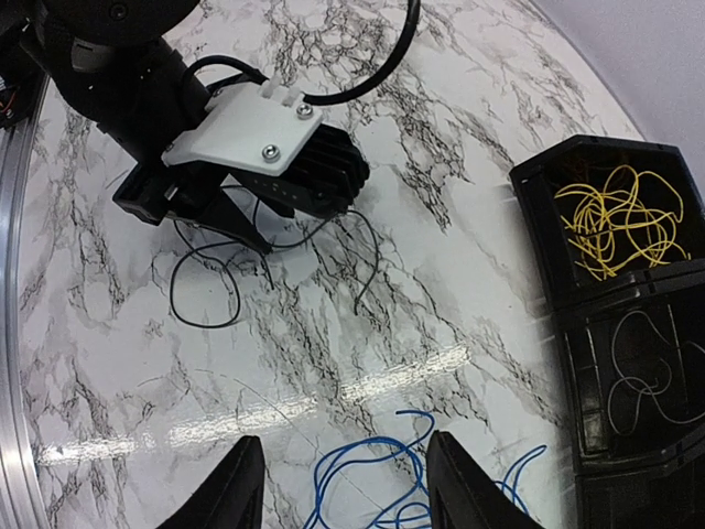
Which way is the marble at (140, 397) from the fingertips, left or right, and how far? Close to 14.8 centimeters to the left.
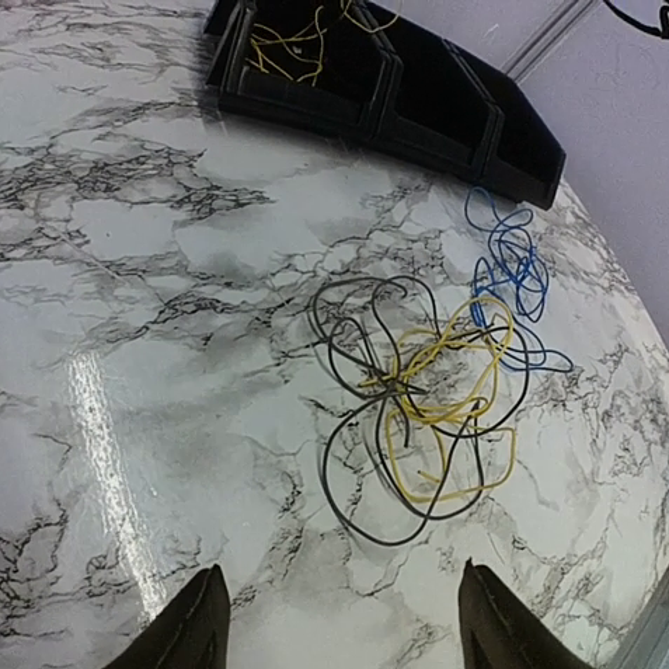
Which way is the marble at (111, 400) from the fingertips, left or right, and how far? Close to 9.8 centimeters to the left.
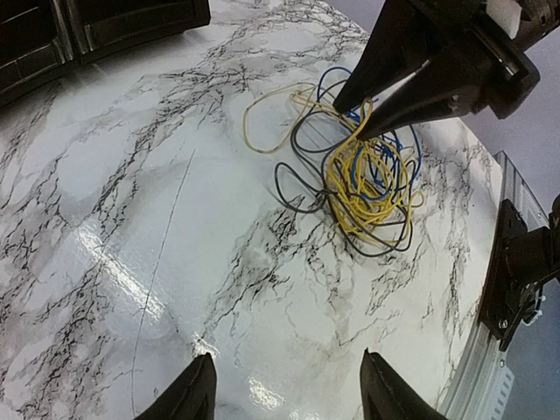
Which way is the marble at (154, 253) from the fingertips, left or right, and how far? Close to 8.1 centimeters to the left.
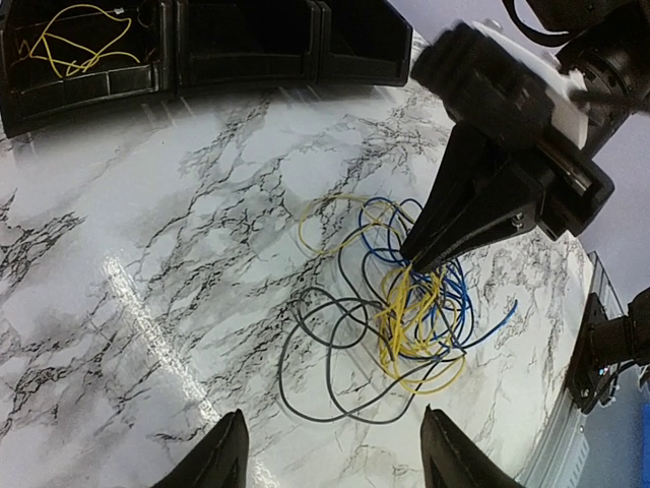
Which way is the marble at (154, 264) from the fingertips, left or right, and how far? Close to 10.6 centimeters to the left.
